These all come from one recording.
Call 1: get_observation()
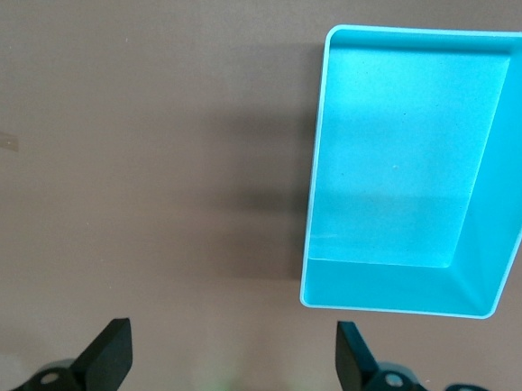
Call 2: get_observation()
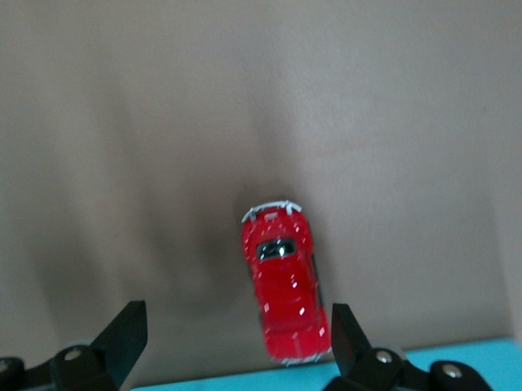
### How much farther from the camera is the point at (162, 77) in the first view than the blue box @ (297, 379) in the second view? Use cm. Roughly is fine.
22 cm

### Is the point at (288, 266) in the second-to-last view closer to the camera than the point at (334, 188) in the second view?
no

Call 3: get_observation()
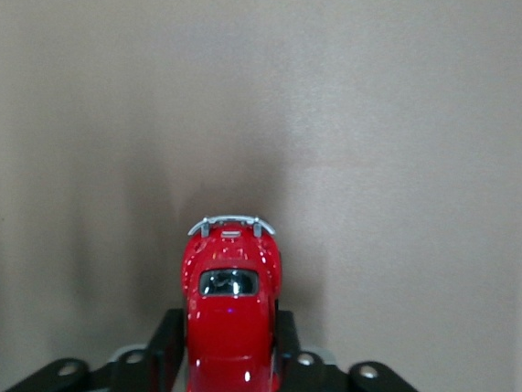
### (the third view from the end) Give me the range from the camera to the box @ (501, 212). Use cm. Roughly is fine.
42 cm

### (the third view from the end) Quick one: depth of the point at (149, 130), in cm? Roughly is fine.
47 cm

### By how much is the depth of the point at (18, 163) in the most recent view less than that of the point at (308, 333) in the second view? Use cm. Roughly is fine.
3 cm

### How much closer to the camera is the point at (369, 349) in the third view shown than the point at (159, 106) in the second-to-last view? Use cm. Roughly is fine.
3 cm

